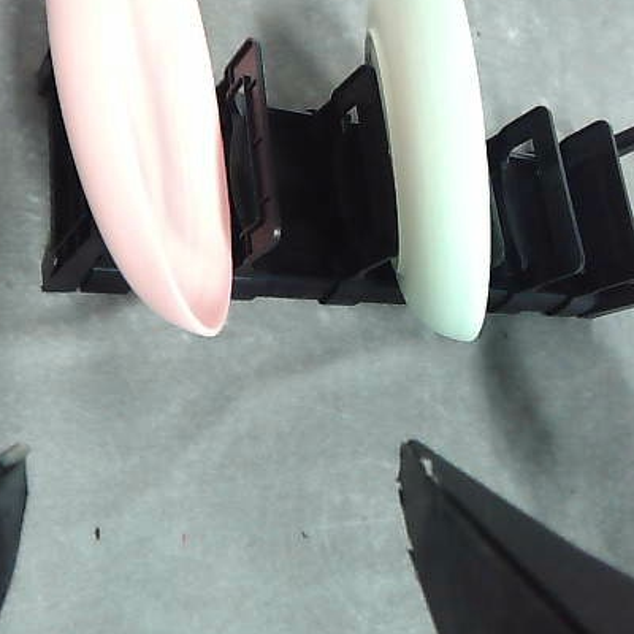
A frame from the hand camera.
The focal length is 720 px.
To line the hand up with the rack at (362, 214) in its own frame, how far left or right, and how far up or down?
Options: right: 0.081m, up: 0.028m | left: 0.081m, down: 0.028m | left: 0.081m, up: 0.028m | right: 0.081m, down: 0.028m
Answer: right: 0.081m, down: 0.028m
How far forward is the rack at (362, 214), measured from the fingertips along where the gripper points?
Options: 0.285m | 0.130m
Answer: 0.285m
